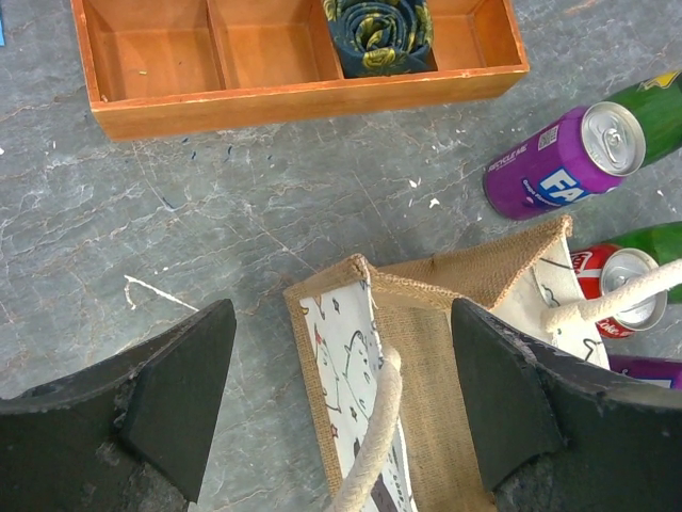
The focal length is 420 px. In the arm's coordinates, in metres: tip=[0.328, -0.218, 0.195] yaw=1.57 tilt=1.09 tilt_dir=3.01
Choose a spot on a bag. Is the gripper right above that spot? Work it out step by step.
Bag: at (342, 319)
Going straight down, the gripper lands at: (286, 325)
Offset right in the picture ≈ 0.021 m
Offset up in the picture ≈ 0.000 m
Picture right, in the arm's axes = (cos(yaw), sin(yaw)) = (cos(1.57), sin(1.57)) = (0.001, 1.000)
Picture up, in the arm's axes = (-sin(yaw), cos(yaw)) = (-1.000, 0.001)
Move = offset right × picture right + offset up × picture up = 0.021 × (0.001, 1.000) + 0.000 × (-1.000, 0.001) = (0.000, 0.021) m
New position = tip + move = (0.328, -0.218) + (0.000, 0.021) = (0.328, -0.197) m
Distance to move = √(0.000² + 0.021²) = 0.021 m
Lined up (within 0.02 m)? 0.021 ≥ 0.02, so no
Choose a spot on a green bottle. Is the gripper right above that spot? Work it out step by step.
Green bottle: at (652, 100)
Going straight down, the gripper lands at: (286, 325)
Offset right in the picture ≈ 0.257 m
Offset up in the picture ≈ 0.162 m
Picture right, in the arm's axes = (cos(yaw), sin(yaw)) = (cos(1.57), sin(1.57)) = (0.001, 1.000)
Picture up, in the arm's axes = (-sin(yaw), cos(yaw)) = (-1.000, 0.001)
Move = offset right × picture right + offset up × picture up = 0.257 × (0.001, 1.000) + 0.162 × (-1.000, 0.001) = (-0.162, 0.257) m
New position = tip + move = (0.328, -0.218) + (-0.162, 0.257) = (0.166, 0.039) m
Distance to move = √((-0.162)² + 0.257²) = 0.304 m
Lined up (within 0.02 m)? 0.304 ≥ 0.02, so no
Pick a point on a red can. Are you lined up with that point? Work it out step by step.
Red can: at (604, 266)
Going straight down, the gripper lands at: (286, 325)
Offset right in the picture ≈ 0.190 m
Offset up in the picture ≈ 0.034 m
Picture right, in the arm's axes = (cos(yaw), sin(yaw)) = (cos(1.57), sin(1.57)) = (0.001, 1.000)
Picture up, in the arm's axes = (-sin(yaw), cos(yaw)) = (-1.000, 0.001)
Move = offset right × picture right + offset up × picture up = 0.190 × (0.001, 1.000) + 0.034 × (-1.000, 0.001) = (-0.034, 0.190) m
New position = tip + move = (0.328, -0.218) + (-0.034, 0.190) = (0.294, -0.028) m
Distance to move = √((-0.034)² + 0.190²) = 0.193 m
Lined up (within 0.02 m)? 0.193 ≥ 0.02, so no
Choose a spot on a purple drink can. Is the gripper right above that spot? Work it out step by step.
Purple drink can: at (583, 155)
Going straight down, the gripper lands at: (286, 325)
Offset right in the picture ≈ 0.185 m
Offset up in the picture ≈ 0.109 m
Picture right, in the arm's axes = (cos(yaw), sin(yaw)) = (cos(1.57), sin(1.57)) = (0.001, 1.000)
Picture up, in the arm's axes = (-sin(yaw), cos(yaw)) = (-1.000, 0.001)
Move = offset right × picture right + offset up × picture up = 0.185 × (0.001, 1.000) + 0.109 × (-1.000, 0.001) = (-0.109, 0.185) m
New position = tip + move = (0.328, -0.218) + (-0.109, 0.185) = (0.219, -0.033) m
Distance to move = √((-0.109)² + 0.185²) = 0.215 m
Lined up (within 0.02 m)? 0.215 ≥ 0.02, so no
